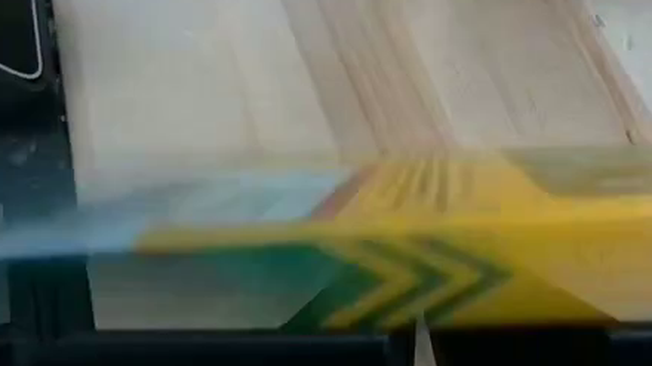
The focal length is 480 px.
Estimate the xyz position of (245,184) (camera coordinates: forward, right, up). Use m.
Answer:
(0.121, -0.019, 0.000)

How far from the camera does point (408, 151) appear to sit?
113 millimetres

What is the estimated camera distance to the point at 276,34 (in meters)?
0.128

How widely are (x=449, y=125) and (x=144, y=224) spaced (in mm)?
78

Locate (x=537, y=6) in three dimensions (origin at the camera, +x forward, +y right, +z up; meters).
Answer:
(0.113, 0.052, 0.044)

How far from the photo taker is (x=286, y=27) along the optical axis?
12.8 centimetres

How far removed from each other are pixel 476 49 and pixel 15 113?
0.120 m

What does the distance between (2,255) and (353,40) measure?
0.103 meters

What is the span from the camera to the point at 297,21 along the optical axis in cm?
12.7

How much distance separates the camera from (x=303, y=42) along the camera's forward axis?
12.6 centimetres

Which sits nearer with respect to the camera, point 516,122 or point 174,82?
point 516,122

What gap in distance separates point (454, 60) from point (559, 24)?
0.027 meters

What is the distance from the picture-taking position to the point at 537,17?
11.3cm

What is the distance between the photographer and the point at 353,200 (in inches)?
4.48

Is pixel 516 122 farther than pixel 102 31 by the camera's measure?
No

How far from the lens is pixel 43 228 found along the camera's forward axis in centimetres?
13.0
